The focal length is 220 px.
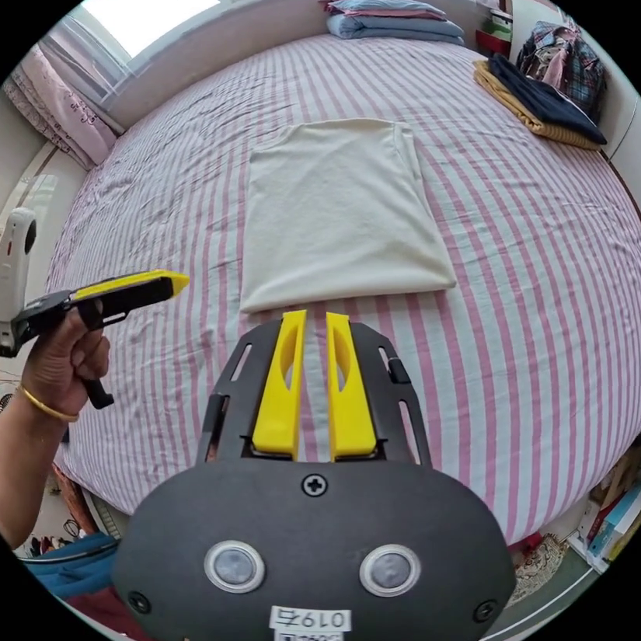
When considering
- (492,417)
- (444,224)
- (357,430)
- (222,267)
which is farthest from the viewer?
(222,267)

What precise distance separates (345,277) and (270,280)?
91mm

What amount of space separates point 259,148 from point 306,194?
170mm

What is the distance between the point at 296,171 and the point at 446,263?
25.8 centimetres

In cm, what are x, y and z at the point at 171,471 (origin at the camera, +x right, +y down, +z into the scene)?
(-25.8, 26.4, 26.9)

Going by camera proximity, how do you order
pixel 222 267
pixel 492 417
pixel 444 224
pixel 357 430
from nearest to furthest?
pixel 357 430 < pixel 492 417 < pixel 444 224 < pixel 222 267

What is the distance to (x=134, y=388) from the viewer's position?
315 mm

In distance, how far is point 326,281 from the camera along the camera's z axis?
0.782ft

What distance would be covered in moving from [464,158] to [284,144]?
30.6cm

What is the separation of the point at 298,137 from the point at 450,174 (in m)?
0.26

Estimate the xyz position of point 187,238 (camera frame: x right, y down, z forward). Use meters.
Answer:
(-0.250, -0.155, 0.347)

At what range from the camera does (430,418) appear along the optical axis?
0.670 feet

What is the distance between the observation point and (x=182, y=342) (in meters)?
0.30

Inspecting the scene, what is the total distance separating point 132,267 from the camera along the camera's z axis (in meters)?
0.38

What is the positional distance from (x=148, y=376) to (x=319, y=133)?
0.52 meters

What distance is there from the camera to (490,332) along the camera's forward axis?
20.4 centimetres

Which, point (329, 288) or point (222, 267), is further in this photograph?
point (222, 267)

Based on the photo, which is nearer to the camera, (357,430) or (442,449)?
(357,430)

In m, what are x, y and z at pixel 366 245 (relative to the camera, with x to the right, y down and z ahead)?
(0.053, -0.087, 0.239)

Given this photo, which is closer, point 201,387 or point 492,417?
point 492,417

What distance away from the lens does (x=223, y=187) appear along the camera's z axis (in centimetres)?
34.7

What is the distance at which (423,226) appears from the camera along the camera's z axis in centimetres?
22.1

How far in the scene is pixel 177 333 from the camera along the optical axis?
30.6 centimetres
